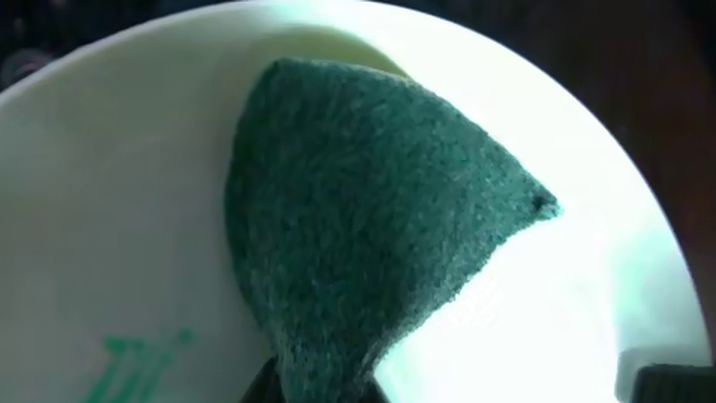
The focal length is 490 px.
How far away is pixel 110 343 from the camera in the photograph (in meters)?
0.09

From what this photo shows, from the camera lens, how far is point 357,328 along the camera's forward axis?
0.255ft

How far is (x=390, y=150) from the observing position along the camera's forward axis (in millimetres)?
88

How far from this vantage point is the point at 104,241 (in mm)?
92

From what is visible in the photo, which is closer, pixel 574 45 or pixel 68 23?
pixel 68 23

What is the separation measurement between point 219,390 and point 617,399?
0.11 metres

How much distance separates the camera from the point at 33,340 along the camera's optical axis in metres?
0.09

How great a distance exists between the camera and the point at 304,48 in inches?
4.04

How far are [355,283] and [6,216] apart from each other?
0.06 meters

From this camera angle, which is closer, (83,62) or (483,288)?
(83,62)

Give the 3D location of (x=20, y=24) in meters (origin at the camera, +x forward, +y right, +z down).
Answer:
(0.085, -0.063, -0.033)

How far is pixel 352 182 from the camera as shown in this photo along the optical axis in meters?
0.09

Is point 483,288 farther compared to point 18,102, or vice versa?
point 483,288

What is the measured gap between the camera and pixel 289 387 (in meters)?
0.07

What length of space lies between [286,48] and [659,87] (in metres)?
0.12

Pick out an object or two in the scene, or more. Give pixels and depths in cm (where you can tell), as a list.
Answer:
- plate (57, 198): 8.6 cm
- sponge (370, 213)

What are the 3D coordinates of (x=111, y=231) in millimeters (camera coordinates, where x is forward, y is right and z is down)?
(92, -49, 6)
